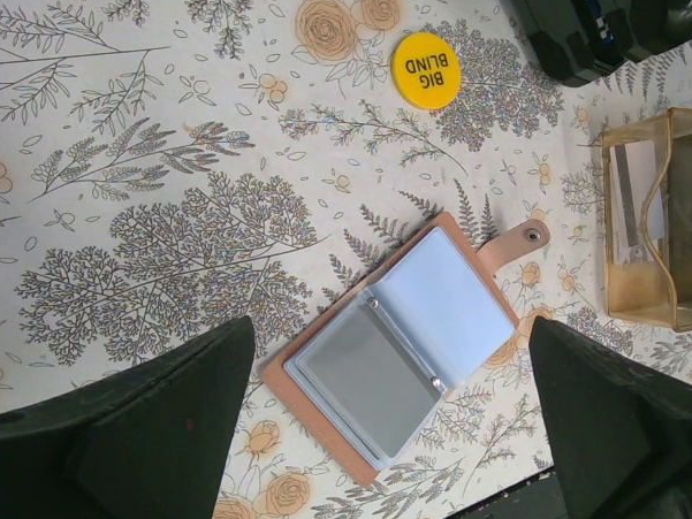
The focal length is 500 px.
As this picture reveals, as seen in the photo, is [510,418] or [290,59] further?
[510,418]

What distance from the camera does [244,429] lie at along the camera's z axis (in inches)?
11.53

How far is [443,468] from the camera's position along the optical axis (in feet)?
1.109

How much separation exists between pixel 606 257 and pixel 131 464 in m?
0.394

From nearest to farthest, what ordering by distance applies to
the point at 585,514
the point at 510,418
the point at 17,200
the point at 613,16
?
the point at 585,514, the point at 17,200, the point at 613,16, the point at 510,418

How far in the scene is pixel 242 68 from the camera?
11.45 inches

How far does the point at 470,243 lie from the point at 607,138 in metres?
0.159

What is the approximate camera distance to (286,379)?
295 mm

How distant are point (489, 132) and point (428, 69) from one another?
6.3cm

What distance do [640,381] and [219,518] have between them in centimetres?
26.9

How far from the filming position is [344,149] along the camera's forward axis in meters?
0.311

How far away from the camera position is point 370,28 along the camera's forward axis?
316mm

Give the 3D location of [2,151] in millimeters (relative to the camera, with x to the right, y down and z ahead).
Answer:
(-162, -51, 254)

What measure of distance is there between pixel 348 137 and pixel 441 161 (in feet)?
0.224

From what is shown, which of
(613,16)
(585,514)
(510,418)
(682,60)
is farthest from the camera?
(682,60)

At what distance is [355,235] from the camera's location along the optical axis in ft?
1.031

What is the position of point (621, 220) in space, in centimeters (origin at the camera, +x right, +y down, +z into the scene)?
(22.9, -3.3, 38.8)

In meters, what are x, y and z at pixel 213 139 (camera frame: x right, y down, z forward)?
(-0.073, -0.066, 0.286)

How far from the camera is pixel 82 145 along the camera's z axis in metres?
0.265

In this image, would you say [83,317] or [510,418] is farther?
[510,418]

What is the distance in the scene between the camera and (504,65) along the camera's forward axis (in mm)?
352

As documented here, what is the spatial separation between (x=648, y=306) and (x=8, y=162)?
0.450 m
